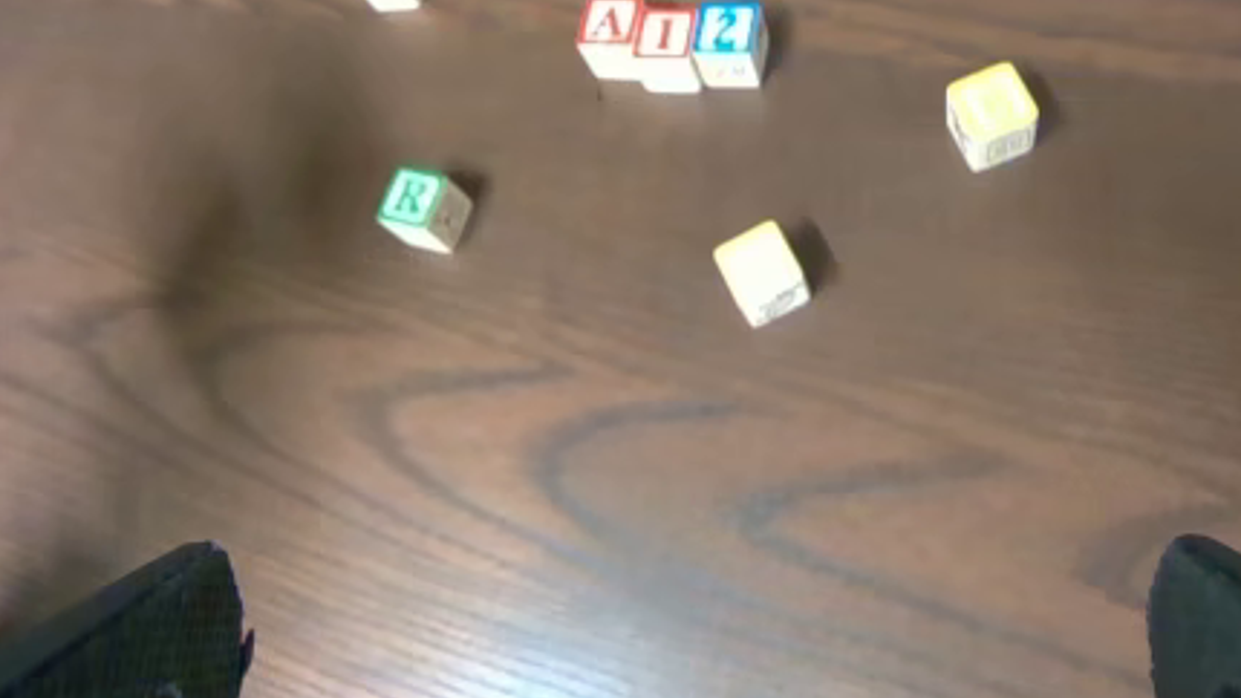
need width of the cube @ (422, 214)
Measure in m. 0.039
Can you tell how far the cube @ (422, 214) is from the camera, in m? 0.453
